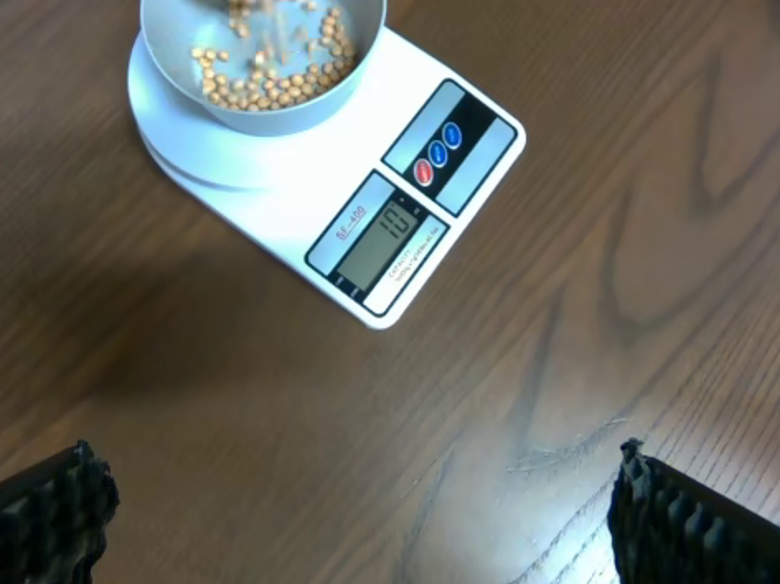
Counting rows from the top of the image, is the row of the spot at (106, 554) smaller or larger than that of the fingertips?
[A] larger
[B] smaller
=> A
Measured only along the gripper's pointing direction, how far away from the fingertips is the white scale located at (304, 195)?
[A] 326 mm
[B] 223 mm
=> B
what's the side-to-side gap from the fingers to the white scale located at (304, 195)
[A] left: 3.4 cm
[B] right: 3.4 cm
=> A
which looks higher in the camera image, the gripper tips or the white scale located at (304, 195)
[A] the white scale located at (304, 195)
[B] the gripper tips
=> A
